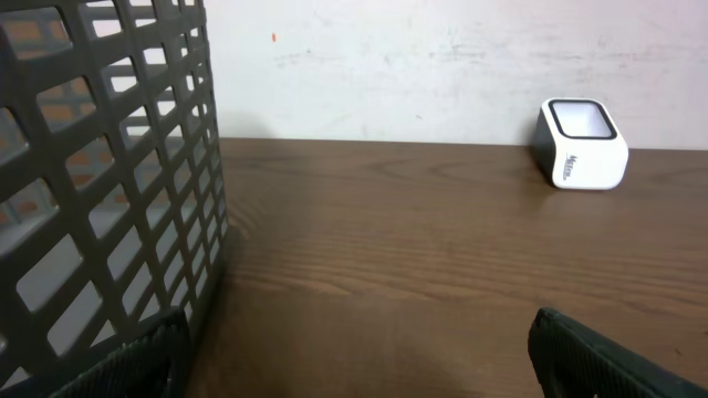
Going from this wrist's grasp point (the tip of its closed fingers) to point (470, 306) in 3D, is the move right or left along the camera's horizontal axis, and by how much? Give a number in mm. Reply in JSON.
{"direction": "right", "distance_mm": 99}

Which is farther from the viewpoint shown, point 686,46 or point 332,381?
point 686,46

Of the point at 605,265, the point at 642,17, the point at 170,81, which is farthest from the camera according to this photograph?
the point at 642,17

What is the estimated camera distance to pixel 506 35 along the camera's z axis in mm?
514

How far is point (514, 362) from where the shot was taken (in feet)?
0.869

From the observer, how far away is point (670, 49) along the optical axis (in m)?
0.505

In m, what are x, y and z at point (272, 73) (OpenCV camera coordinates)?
(-0.136, -0.203, 0.575)

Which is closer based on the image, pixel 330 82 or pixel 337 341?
pixel 337 341

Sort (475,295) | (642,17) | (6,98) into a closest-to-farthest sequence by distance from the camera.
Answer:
(6,98)
(475,295)
(642,17)

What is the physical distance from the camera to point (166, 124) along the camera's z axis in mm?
204

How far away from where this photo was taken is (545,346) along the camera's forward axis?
3.43 inches

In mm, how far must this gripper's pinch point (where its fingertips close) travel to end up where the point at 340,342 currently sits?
203

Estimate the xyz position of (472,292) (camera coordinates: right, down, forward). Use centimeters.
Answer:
(10.4, 8.4, 32.4)

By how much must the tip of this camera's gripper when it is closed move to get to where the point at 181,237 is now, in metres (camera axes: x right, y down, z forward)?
(-0.116, -0.009, 0.143)

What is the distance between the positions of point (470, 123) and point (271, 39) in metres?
0.341

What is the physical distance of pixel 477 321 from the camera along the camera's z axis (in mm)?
296

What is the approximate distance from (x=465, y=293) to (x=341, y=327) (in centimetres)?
11.6

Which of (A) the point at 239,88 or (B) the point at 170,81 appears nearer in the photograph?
(B) the point at 170,81

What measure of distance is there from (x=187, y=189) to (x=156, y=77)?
0.082 m

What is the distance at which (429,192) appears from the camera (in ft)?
1.547

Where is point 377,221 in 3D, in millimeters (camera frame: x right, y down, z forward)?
(24, 25, 418)

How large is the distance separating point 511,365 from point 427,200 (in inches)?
9.04

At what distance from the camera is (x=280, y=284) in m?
0.335

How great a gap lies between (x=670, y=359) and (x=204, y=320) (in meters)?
0.360

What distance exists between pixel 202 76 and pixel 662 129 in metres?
0.668

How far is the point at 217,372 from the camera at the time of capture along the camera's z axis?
261mm

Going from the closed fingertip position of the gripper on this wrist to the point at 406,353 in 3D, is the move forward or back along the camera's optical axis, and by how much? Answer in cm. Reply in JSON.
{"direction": "forward", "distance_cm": 17.7}
